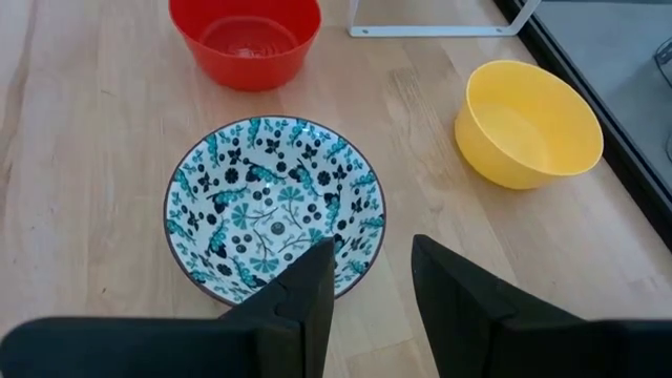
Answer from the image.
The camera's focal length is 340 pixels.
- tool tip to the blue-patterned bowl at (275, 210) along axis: 12 cm
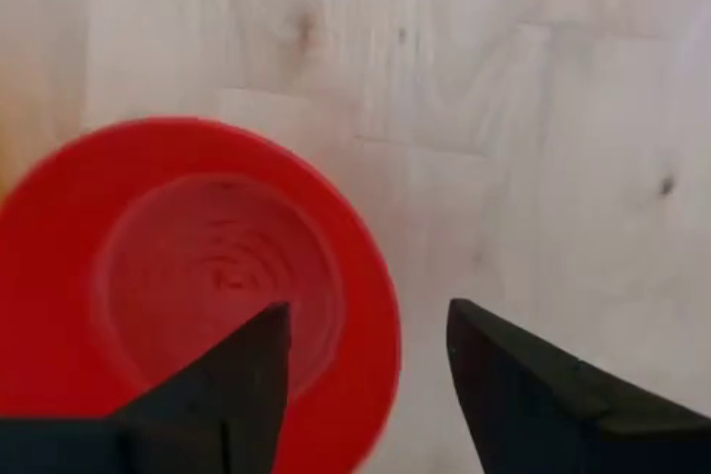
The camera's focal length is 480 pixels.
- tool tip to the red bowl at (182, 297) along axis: 6 cm
